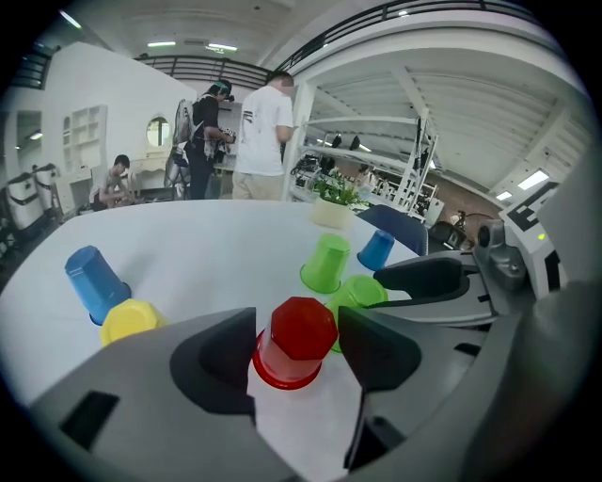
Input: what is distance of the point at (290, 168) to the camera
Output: Somewhere near 276.5 cm.
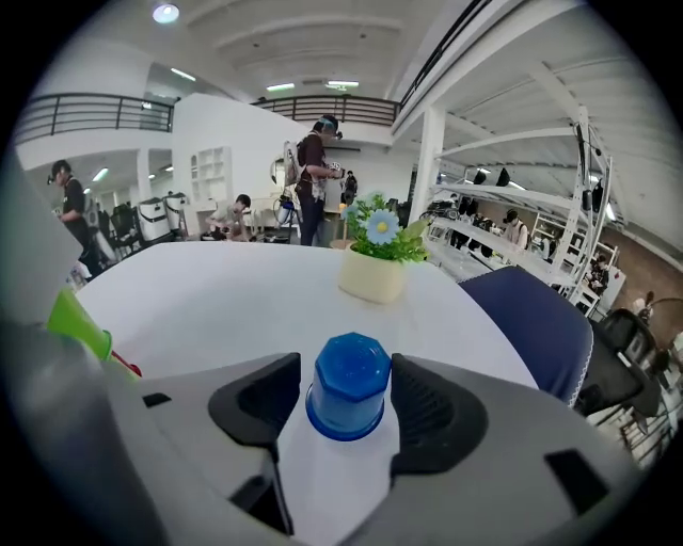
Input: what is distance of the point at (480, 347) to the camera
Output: Somewhere near 19.9 cm.
